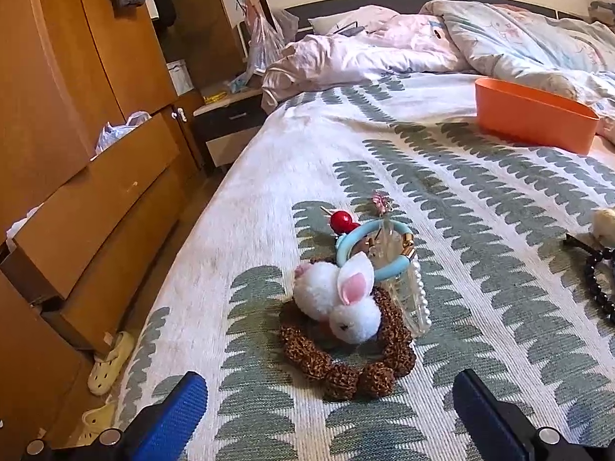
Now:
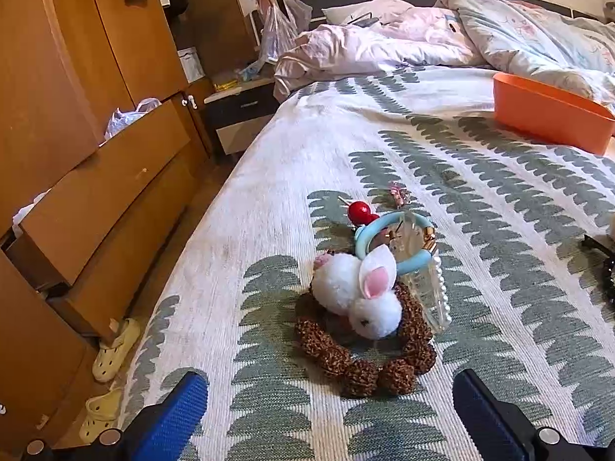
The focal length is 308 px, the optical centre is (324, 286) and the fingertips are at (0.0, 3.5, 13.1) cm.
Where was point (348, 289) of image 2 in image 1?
[327, 296]
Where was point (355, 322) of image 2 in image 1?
[335, 328]
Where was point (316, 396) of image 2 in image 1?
[300, 399]
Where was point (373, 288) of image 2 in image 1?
[351, 294]
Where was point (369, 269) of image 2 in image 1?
[347, 276]
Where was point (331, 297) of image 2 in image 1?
[312, 304]
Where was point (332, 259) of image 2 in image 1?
[312, 267]
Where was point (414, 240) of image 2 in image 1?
[393, 247]
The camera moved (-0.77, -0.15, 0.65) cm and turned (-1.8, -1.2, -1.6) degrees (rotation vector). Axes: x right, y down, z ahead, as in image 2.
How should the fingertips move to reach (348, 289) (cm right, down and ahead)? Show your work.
Match in image 1: (327, 296)
Lens distortion: small
With the camera's turn undone = (327, 296) rotated by (1.8, 1.2, 1.6) degrees = (333, 286)
Parallax in x = 333 − 348 = -15 px
Pixels from centre = 333 − 324 = 9 px
Depth = (focal length × move right − pixels from centre × move ahead) / parallax = (308 × (-0.77) − 9 × 0.65) / (-15) = (-237.16 − 5.85) / (-15) = -243.01 / (-15) = 16.2 cm
Right of the camera = (x − centre x) × depth / focal length = (348 − 324) × 16.2 / 308 = 1.3 cm
Down from the camera = (y − centre y) × depth / focal length = (289 − 286) × 16.2 / 308 = 0.2 cm
From the fingertips = (right, down, depth) − fingertips = (1.3, 0.2, 16.2) − (0.0, 3.5, 13.1) = (1.3, -3.3, 3.1) cm
Between the fingers? no
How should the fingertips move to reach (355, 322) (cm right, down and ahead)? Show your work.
Match in image 1: (335, 328)
Lens distortion: small
With the camera's turn undone = (335, 328) rotated by (1.8, 1.2, 1.6) degrees = (340, 319)
Parallax in x = 340 − 355 = -15 px
Pixels from centre = 340 − 324 = 16 px
Depth = (focal length × move right − pixels from centre × move ahead) / parallax = (308 × (-0.77) − 16 × 0.65) / (-15) = (-237.16 − 10.4) / (-15) = -247.56 / (-15) = 16.5 cm
Right of the camera = (x − centre x) × depth / focal length = (355 − 324) × 16.5 / 308 = 1.7 cm
Down from the camera = (y − centre y) × depth / focal length = (322 − 286) × 16.5 / 308 = 1.9 cm
From the fingertips = (right, down, depth) − fingertips = (1.7, 1.9, 16.5) − (0.0, 3.5, 13.1) = (1.7, -1.6, 3.4) cm
Between the fingers? no
